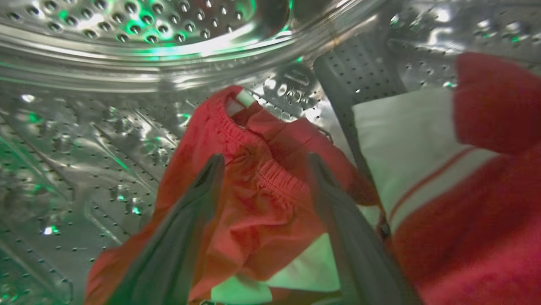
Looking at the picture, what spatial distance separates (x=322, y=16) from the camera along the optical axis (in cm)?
22.6

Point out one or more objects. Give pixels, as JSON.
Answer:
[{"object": "white red-striped cuff", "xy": [422, 148]}, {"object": "crumpled red garment", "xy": [254, 199]}]

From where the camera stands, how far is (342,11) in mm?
219

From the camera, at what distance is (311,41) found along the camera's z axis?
239mm

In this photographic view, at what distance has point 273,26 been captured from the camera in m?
0.233

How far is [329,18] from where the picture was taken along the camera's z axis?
0.227 m

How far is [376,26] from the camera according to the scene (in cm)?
21.6
